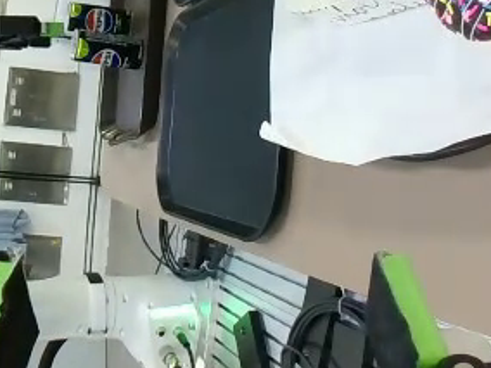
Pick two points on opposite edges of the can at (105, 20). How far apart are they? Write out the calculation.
True span ≈ 11.0 cm
Edge pixels: (68, 16), (130, 24)
Span in pixels = √((130 - 68)² + (24 - 16)²) = 63 px
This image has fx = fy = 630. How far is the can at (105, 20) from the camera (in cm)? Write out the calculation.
Distance from the camera = focal length × true span / span in pixels = 630 × 11.0 / 63 = 110.0 cm
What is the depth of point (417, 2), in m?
0.371
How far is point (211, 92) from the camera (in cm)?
72.3
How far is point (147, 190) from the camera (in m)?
0.912
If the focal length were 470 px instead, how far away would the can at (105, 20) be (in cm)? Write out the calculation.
Distance from the camera = focal length × true span / span in pixels = 470 × 11.0 / 63 = 82.1 cm
